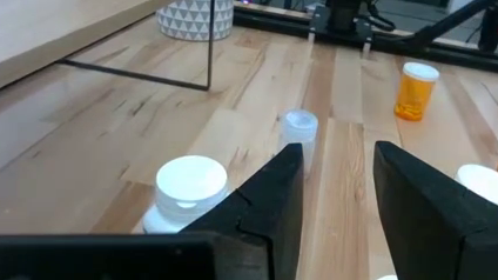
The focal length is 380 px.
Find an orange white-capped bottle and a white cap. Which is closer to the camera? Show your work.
Orange white-capped bottle: pixel (421, 75), depth ≈ 47.0 cm
White cap: pixel (489, 184), depth ≈ 27.9 cm
Compare the depths: 27.9 < 47.0
Answer: white cap
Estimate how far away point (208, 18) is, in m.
0.62
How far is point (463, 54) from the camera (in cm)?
74.5
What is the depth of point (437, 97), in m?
0.58
